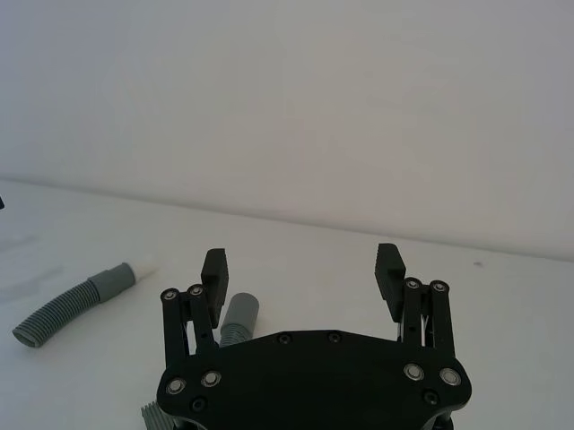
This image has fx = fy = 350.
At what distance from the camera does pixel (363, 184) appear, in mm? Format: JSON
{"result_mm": 474}
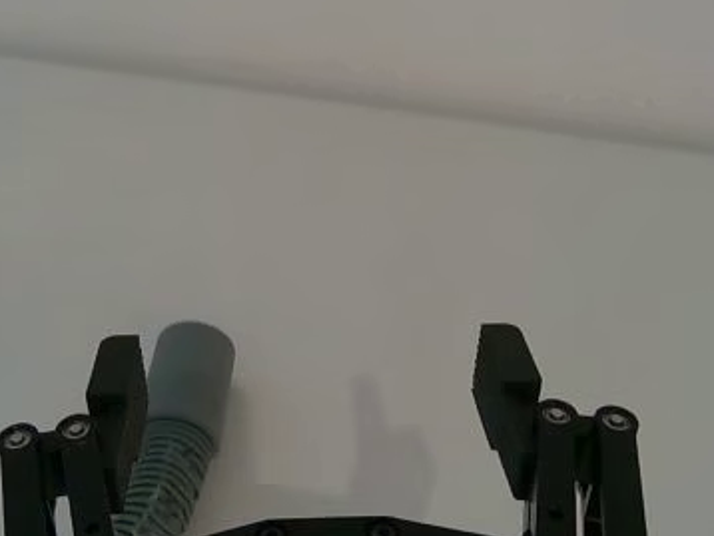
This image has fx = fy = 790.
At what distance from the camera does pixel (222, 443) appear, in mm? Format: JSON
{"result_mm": 265}
